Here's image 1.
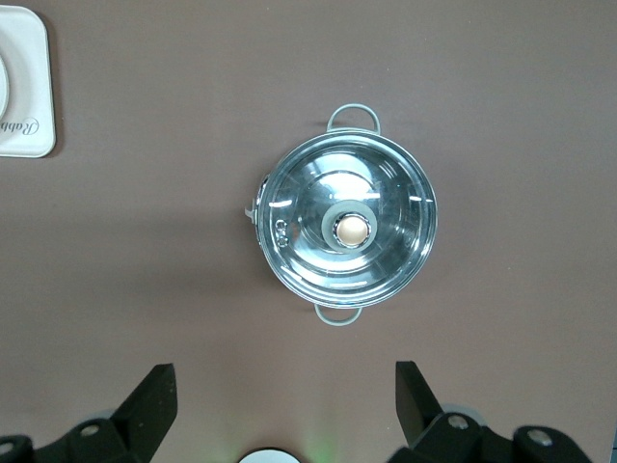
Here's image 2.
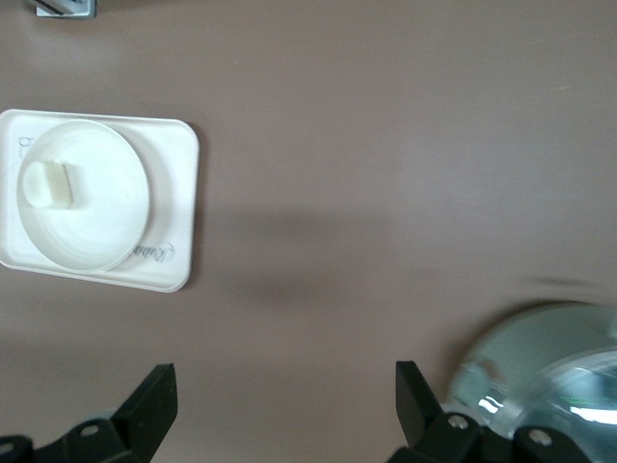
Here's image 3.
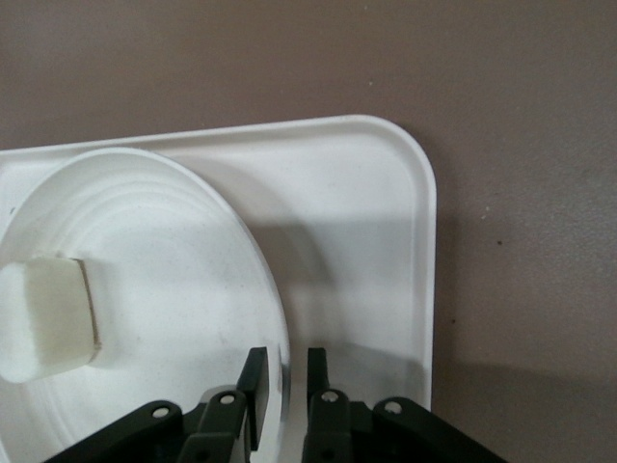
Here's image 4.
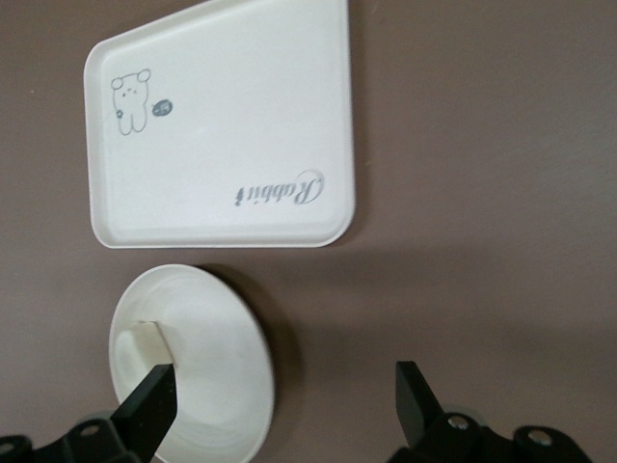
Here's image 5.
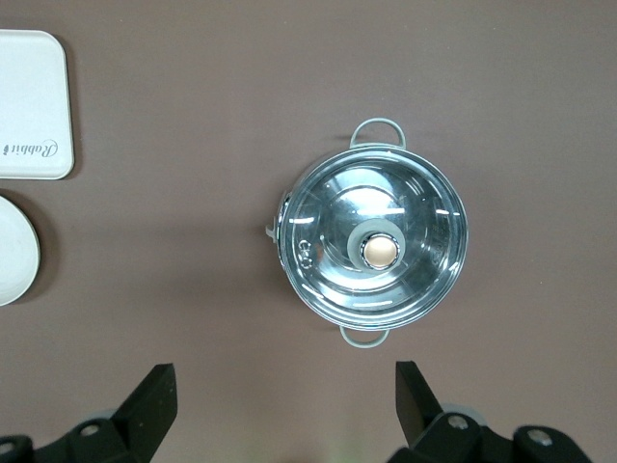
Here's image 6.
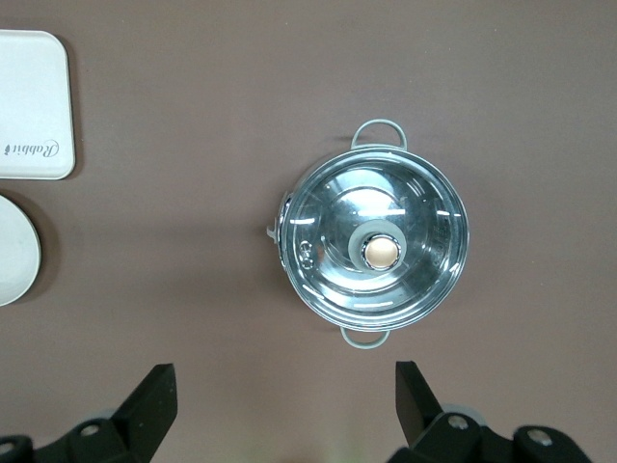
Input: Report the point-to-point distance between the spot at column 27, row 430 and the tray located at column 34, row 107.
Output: My estimate is 57.1 centimetres.
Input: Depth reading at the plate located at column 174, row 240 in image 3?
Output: It's roughly 19.9 centimetres from the lens.
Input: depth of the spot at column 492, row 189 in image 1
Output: The camera is 63.1 centimetres from the spot at column 492, row 189 in image 1.
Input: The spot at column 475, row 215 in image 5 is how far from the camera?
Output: Around 60.5 centimetres.
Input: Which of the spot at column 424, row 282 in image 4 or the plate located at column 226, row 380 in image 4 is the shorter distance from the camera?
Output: I'd say the spot at column 424, row 282 in image 4.
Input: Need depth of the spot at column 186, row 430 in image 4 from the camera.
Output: The spot at column 186, row 430 in image 4 sits about 37.1 centimetres away.
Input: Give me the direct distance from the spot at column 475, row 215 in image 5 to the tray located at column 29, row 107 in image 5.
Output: Just about 72.9 centimetres.
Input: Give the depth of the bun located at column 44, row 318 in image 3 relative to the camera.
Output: Around 19.1 centimetres.
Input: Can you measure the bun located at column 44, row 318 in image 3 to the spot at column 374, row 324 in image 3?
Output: roughly 16.9 centimetres
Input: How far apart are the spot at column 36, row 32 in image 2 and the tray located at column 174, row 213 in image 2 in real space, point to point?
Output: ~32.0 centimetres
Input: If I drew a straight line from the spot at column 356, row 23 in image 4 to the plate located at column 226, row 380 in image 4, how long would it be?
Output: 32.5 centimetres or so.
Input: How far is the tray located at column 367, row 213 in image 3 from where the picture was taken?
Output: Close to 16.4 centimetres.
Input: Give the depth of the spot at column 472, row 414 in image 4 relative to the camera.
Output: The depth is 26.2 centimetres.
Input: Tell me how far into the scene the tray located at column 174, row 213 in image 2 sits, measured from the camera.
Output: The depth is 48.3 centimetres.
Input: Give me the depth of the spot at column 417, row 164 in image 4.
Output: I'd estimate 27.2 centimetres.
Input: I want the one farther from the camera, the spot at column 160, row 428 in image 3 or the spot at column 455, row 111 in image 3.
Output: That would be the spot at column 455, row 111 in image 3.
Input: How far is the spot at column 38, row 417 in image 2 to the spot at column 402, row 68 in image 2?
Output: ~69.6 centimetres
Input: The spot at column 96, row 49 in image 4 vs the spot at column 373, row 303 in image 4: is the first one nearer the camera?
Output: No.
